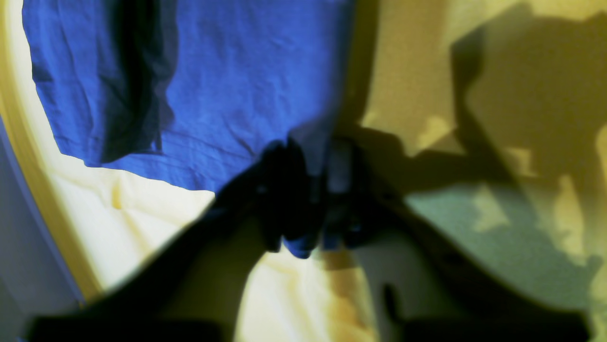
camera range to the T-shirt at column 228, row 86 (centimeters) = 12.7
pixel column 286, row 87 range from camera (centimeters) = 10.7
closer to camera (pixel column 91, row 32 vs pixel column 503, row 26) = pixel column 503, row 26
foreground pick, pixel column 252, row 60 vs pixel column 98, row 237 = pixel column 252, row 60
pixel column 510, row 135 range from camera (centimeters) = 7.9
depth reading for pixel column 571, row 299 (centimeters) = 9.1
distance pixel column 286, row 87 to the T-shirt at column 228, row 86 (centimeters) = 3.7
